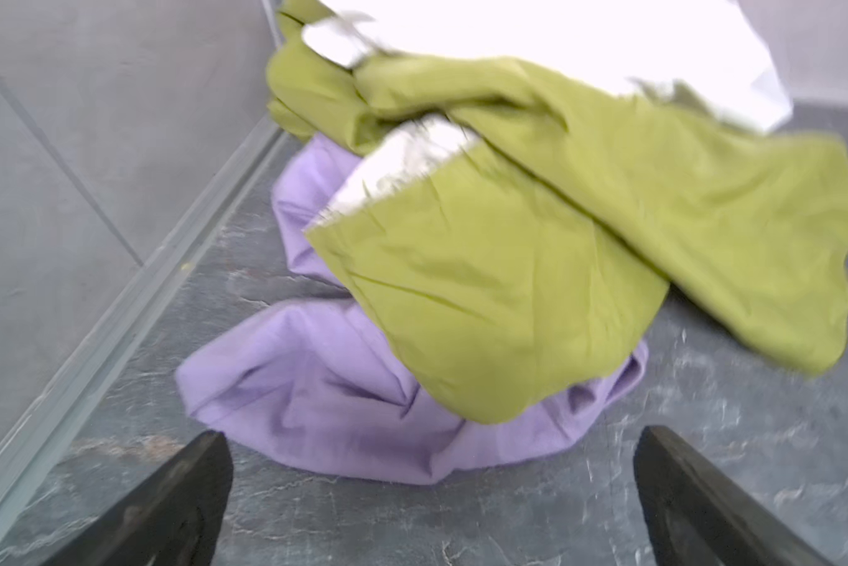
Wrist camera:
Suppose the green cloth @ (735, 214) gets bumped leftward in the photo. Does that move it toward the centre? yes
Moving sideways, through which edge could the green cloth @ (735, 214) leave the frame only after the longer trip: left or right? left
